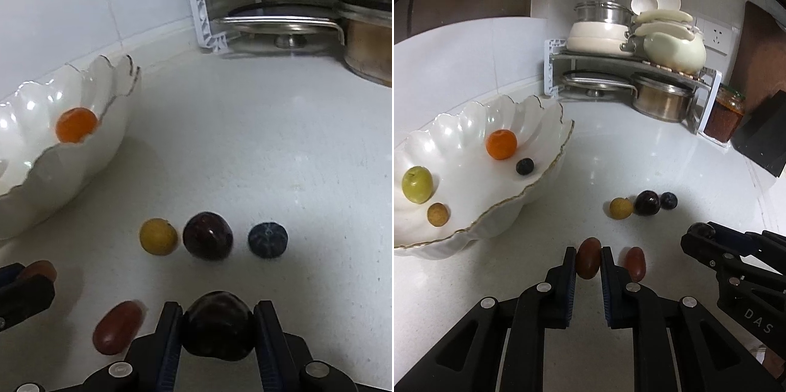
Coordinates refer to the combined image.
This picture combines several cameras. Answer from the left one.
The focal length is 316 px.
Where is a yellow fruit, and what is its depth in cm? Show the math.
Location: (157, 237)
Opposite edges: (139, 236), (178, 236)
Size in the image = 178 − 139 = 39 px
Real size ≈ 2.4 cm
Depth = focal length × real size / size in the image = 316 × 2.4 / 39 = 19.4 cm
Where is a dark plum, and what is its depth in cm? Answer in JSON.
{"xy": [218, 324], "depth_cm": 10.7}
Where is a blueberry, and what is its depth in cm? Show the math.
Location: (267, 239)
Opposite edges: (248, 240), (287, 240)
Size in the image = 287 − 248 = 39 px
Real size ≈ 2.2 cm
Depth = focal length × real size / size in the image = 316 × 2.2 / 39 = 17.8 cm
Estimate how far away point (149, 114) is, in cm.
33.5
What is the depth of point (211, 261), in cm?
18.1
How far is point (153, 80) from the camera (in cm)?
42.0
